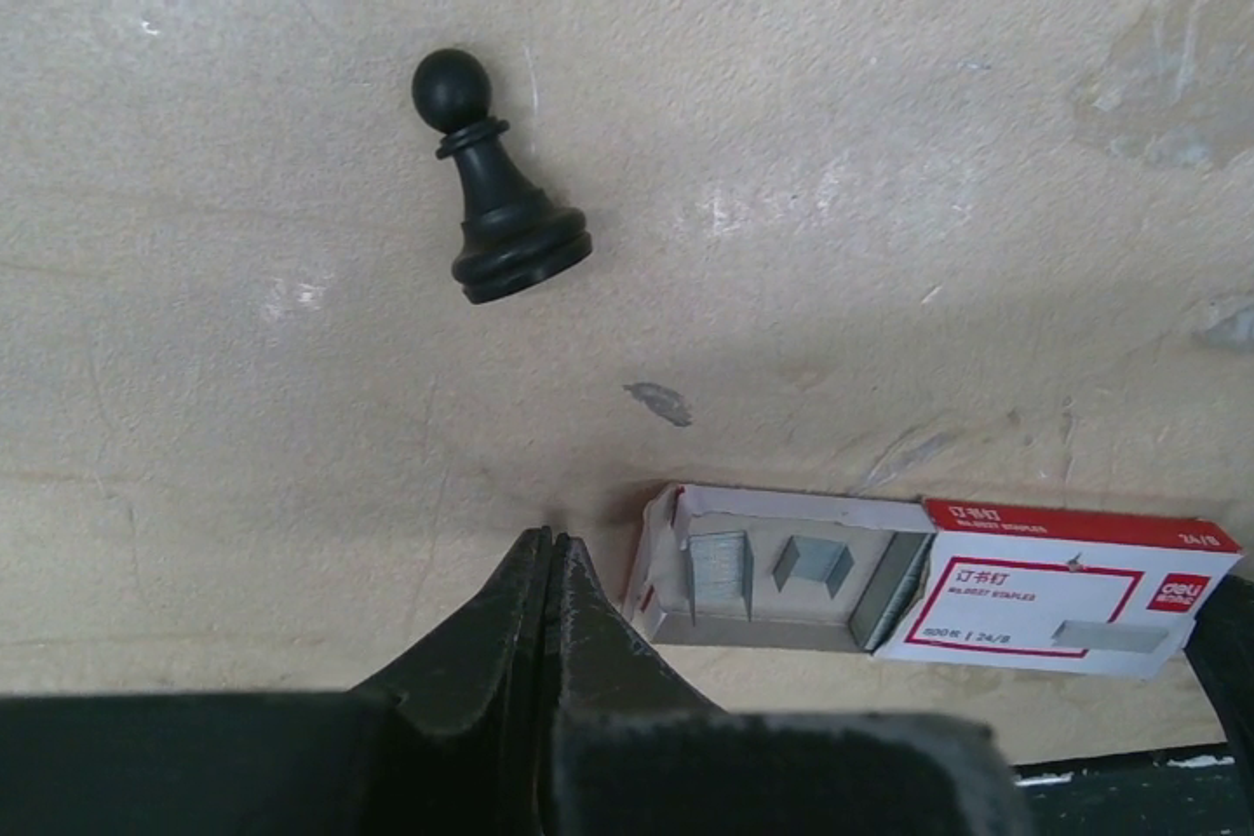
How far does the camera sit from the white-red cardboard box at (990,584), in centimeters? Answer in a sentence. The estimated depth of the white-red cardboard box at (990,584) from the camera is 15.4 cm.
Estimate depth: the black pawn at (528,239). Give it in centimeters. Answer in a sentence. The black pawn at (528,239) is at a depth of 10.2 cm.
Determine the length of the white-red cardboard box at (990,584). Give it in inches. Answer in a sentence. The true length of the white-red cardboard box at (990,584), not its pixel size, is 4.8 in.
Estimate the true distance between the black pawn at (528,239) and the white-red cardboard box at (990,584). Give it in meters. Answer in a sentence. The actual distance between the black pawn at (528,239) and the white-red cardboard box at (990,584) is close to 0.120 m.
